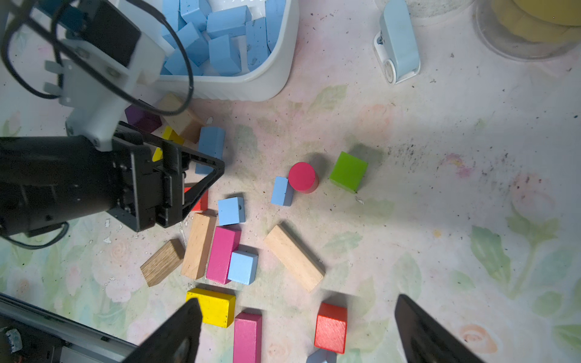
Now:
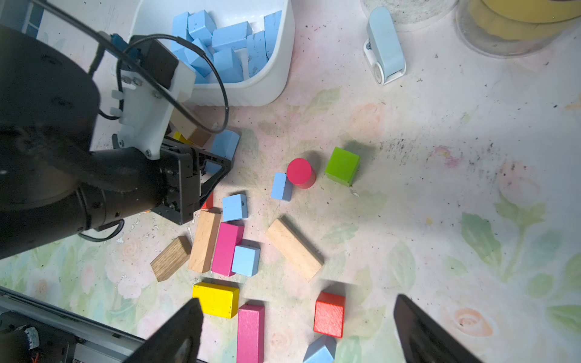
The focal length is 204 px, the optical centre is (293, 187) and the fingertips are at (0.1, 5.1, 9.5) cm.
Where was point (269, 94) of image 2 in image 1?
[269, 89]
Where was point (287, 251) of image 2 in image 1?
[287, 260]
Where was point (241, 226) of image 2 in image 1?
[238, 231]
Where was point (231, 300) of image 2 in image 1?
[226, 309]
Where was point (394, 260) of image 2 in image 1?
[399, 272]
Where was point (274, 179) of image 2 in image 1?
[274, 183]
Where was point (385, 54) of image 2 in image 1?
[399, 51]
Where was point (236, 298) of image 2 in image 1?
[232, 306]
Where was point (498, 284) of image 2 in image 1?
[505, 301]
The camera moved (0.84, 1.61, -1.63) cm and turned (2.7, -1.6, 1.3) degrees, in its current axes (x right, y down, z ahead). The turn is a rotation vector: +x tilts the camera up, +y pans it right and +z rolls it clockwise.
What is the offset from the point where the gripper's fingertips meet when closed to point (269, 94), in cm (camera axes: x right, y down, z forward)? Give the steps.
Same point in image 1: (269, 89)
Lens distortion: small
Corrected for the turn = (269, 89) rotated by (-2.7, 1.6, -1.3) degrees = (273, 101)
Shift in y = 101 - 94 = 7 px, too small to triangulate
Estimated depth ~ 26.7 cm
Right of the camera ~ -3.2 cm
Down from the camera ~ -11.4 cm
From the fingertips = (right, down, depth) - fingertips = (-3.2, -11.4, 26.7) - (0.1, 5.1, 9.5) = (-3.3, -16.5, 17.2) cm
Is that point where the fingertips would close? no
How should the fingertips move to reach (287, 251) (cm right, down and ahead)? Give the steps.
Same point in image 1: (287, 260)
Lens distortion: small
Corrected for the turn = (287, 260) rotated by (-2.7, 1.6, -1.3) degrees = (294, 271)
Shift in y = 271 - 251 = 20 px
Pixels from centre = 271 - 187 = 84 px
Depth = (focal length * move down - pixels from centre * move ahead) / shift = (204 * 1.61 - 84 * (-1.63)) / 20 = (328.44 - (-136.92)) / 20 = 465.36 / 20 = 23.3 cm
Right of the camera ~ -0.7 cm
Down from the camera ~ 6.7 cm
From the fingertips = (right, down, depth) - fingertips = (-0.7, 6.7, 23.3) - (0.1, 5.1, 9.5) = (-0.8, 1.6, 13.8) cm
Is that point where the fingertips would close? no
